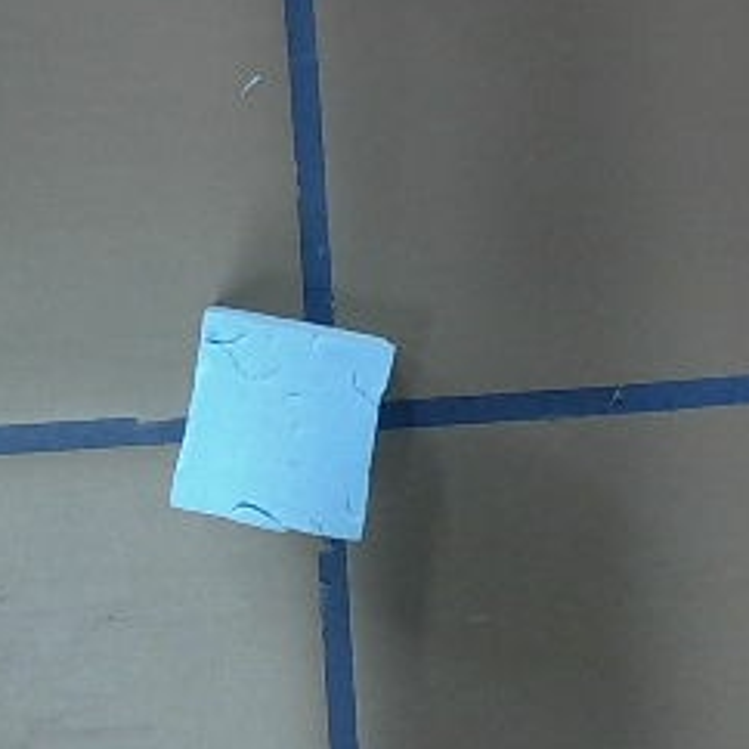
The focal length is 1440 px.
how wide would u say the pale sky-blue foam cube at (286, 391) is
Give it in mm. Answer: 56 millimeters
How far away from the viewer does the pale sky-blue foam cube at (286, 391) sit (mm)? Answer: 430 millimeters
